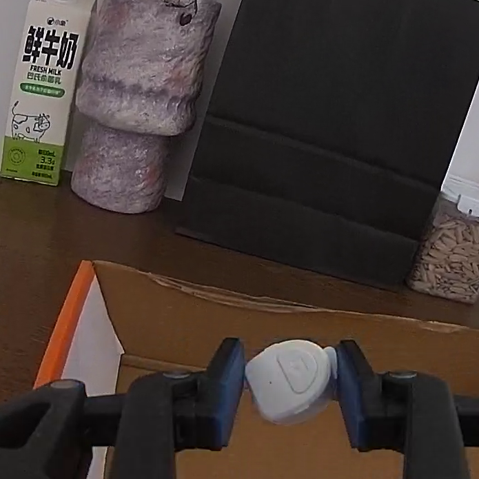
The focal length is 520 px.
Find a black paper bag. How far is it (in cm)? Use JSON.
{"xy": [350, 69], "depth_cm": 49.1}
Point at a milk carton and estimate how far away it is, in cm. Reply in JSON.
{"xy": [59, 14], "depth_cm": 47.3}
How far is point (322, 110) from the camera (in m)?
0.503
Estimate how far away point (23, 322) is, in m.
0.319
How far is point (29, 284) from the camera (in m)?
0.365
